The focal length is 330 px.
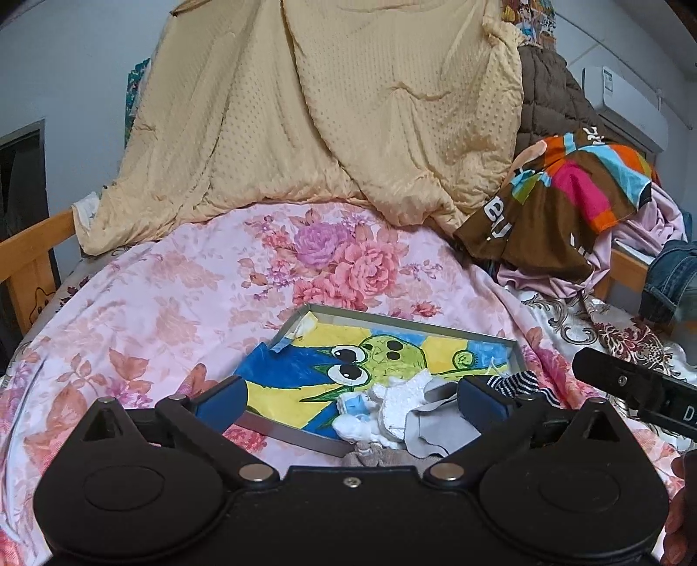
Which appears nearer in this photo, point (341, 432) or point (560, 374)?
point (341, 432)

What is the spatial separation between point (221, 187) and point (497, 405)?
0.774 metres

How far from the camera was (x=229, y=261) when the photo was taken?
1.967ft

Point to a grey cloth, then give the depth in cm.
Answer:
(435,425), 29.1 cm

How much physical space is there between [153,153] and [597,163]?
1.181 meters

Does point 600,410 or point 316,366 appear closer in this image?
point 600,410

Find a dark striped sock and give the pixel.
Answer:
(515,381)

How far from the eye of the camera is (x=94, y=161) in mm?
911

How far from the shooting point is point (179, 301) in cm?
45.7

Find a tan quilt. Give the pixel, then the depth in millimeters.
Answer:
(330, 113), 822 millimeters

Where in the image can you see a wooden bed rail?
[31,257]

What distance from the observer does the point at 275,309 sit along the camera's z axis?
20.70 inches

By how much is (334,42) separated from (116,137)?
893 millimetres

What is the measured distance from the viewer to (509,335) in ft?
1.720

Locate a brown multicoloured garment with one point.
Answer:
(553,204)

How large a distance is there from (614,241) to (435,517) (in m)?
0.747

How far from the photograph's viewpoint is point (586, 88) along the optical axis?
42.41 inches

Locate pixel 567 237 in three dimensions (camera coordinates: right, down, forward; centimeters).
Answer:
(42.8, -12.5, 54.0)

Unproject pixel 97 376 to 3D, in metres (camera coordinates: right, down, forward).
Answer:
(-0.260, 0.078, 0.251)

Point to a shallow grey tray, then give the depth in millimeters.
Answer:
(417, 323), 514 millimeters

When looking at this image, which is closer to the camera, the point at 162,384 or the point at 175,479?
the point at 175,479

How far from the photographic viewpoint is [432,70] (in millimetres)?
860

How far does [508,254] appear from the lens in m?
0.628
